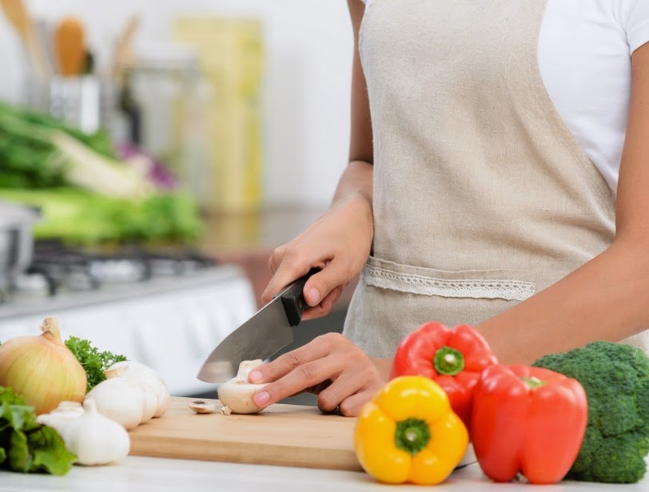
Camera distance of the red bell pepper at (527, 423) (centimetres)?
136.3
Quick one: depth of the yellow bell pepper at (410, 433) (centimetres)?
135.8
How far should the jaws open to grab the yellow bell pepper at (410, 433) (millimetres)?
81
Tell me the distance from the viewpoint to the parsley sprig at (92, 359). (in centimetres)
158.4
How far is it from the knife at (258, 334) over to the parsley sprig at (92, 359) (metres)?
0.175
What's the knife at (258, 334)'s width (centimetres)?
3.9
